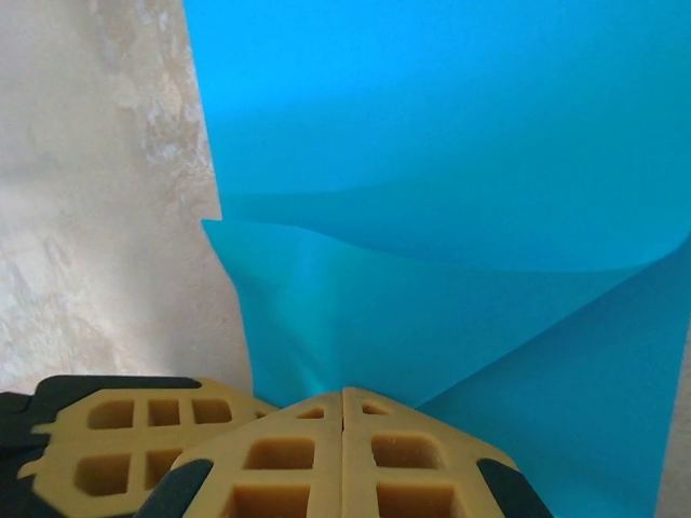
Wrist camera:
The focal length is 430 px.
Behind the surface at (x=552, y=289), at a greater camera distance, sits the surface at (x=271, y=178), by 3.2 cm.
The camera is separated from the surface at (x=549, y=366) by 7.1 cm.
Of the surface at (x=152, y=392) and the surface at (x=103, y=236), the more distant from the viewpoint is the surface at (x=103, y=236).
The distance from the camera to the surface at (x=141, y=353) is 17.9 cm.
As far as I can tell, the surface at (x=523, y=72) is 6.1 cm from the camera.
The surface at (x=523, y=72) lies at a distance from the surface at (x=141, y=353) of about 17.6 cm.
